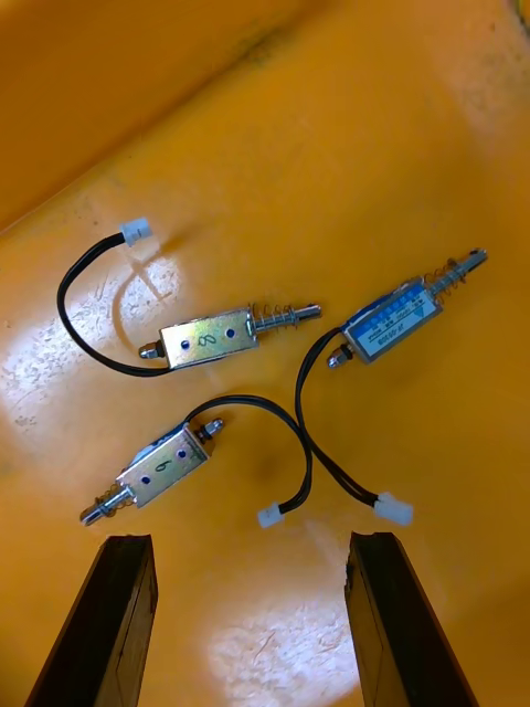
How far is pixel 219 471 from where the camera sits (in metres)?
0.158

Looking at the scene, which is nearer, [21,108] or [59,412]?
[21,108]

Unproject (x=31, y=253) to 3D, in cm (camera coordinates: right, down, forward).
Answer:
(-7.8, -3.1, 15.0)

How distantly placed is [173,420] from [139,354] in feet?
0.093

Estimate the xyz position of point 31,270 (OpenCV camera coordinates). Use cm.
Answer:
(-7.8, -2.5, 15.1)

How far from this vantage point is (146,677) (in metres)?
0.167

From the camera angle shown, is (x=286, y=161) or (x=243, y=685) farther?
(x=243, y=685)

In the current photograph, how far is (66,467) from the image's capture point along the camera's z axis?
15.8 centimetres

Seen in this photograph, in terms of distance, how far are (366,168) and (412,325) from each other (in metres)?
0.056

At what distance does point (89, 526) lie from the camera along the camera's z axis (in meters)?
0.161

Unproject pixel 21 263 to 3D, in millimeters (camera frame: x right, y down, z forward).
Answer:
(-81, -28, 151)

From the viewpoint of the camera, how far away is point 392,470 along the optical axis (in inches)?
6.23

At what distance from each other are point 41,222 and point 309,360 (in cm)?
10.5

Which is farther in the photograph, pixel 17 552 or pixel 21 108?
pixel 17 552

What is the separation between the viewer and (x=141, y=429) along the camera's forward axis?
0.514 ft

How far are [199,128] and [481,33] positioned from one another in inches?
3.91

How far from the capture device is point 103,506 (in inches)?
5.90

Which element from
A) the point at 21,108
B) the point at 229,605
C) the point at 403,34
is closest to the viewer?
the point at 21,108

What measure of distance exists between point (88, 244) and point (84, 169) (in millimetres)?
25

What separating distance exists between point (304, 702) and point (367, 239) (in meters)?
0.179

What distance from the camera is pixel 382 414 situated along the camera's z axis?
0.156 meters

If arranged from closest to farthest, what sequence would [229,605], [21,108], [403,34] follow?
[21,108]
[403,34]
[229,605]

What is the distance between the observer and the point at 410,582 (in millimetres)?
85
